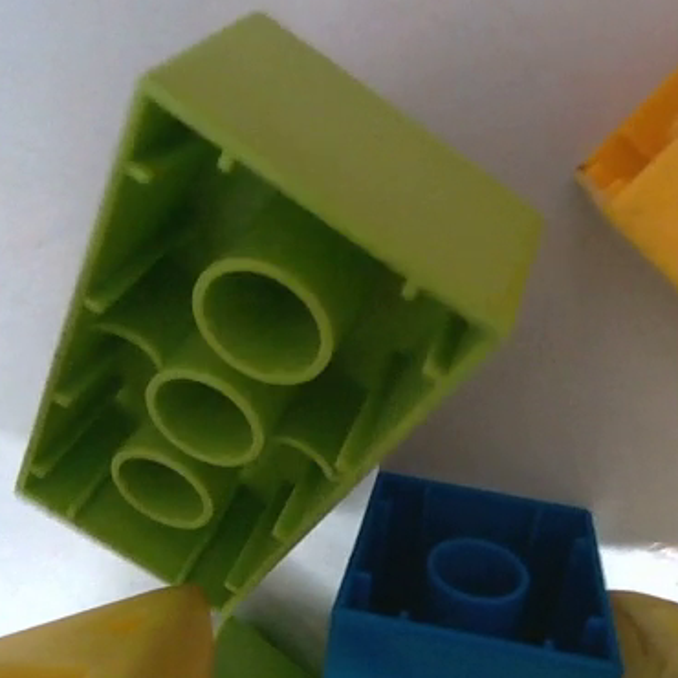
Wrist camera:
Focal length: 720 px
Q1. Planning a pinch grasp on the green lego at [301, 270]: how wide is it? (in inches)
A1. 1.4 in

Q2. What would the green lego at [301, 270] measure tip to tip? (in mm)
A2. 62 mm

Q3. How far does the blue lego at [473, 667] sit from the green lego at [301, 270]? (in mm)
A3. 45 mm

